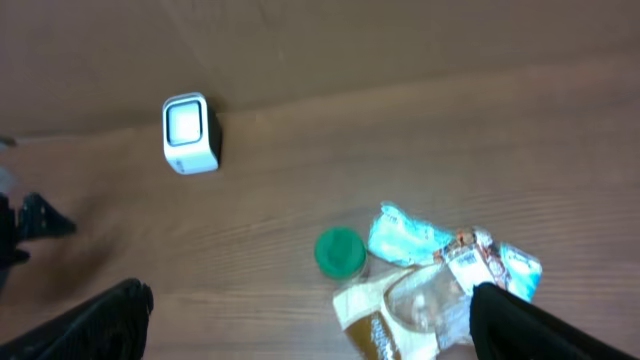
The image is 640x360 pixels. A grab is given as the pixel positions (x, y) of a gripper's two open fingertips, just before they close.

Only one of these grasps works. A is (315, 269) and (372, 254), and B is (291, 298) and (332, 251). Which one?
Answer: A

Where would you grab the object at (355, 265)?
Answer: [[315, 273], [370, 244]]

